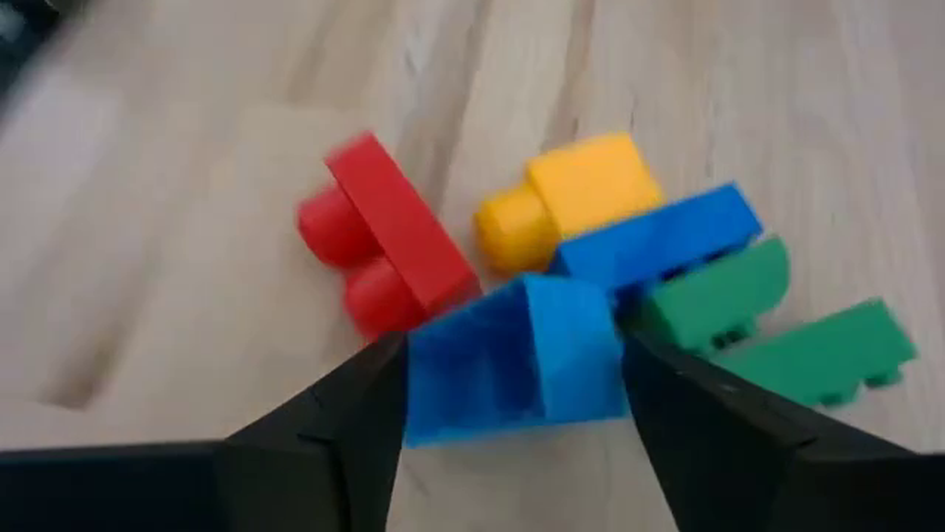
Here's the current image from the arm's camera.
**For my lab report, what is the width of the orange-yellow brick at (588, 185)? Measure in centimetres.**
Approximately 2.9 centimetres.

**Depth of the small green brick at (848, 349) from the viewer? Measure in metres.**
Approximately 0.134 metres.

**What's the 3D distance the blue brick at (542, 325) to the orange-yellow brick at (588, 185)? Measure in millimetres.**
Approximately 66 millimetres.

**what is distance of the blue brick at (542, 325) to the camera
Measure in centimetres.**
Approximately 10.7 centimetres.

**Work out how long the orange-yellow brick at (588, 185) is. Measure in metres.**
Approximately 0.061 metres.

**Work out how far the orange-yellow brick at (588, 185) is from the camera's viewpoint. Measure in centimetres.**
Approximately 15.5 centimetres.

